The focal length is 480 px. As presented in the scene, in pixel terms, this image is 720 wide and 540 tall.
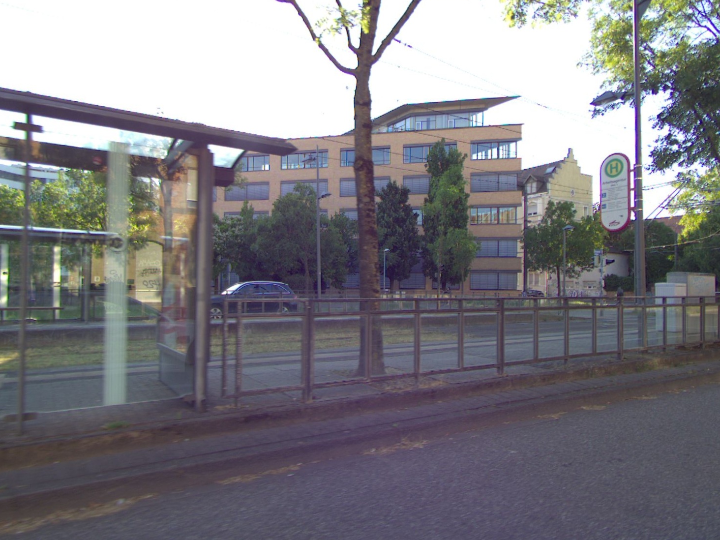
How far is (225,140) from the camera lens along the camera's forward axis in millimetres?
4302

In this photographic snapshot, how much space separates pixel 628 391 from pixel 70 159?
24.6ft

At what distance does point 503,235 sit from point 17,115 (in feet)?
180

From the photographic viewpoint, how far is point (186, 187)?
430cm

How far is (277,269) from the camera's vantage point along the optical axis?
128 feet

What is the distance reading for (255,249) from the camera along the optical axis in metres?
31.3

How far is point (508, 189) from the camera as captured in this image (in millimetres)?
54875

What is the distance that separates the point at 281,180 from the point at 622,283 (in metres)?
46.7

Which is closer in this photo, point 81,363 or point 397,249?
point 81,363

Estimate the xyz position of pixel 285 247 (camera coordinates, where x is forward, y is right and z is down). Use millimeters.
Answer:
(29661, -4668, -1355)

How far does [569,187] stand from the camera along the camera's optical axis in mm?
81005

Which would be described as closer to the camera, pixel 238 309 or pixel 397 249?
pixel 238 309

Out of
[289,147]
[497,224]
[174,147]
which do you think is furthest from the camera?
[497,224]

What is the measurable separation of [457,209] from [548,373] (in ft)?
136

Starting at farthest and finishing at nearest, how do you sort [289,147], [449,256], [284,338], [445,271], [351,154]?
[445,271]
[449,256]
[284,338]
[351,154]
[289,147]

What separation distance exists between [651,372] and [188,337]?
699 cm

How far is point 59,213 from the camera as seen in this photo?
22.9 m

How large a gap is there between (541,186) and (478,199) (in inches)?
1072

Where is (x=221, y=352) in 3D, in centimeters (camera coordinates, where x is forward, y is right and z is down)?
(421, -123, 70)

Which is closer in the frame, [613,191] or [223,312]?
[223,312]

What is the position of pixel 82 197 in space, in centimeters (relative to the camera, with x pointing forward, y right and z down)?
(2241, -1334, -334)

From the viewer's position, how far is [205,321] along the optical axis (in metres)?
4.25

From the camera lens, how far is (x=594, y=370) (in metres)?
7.42
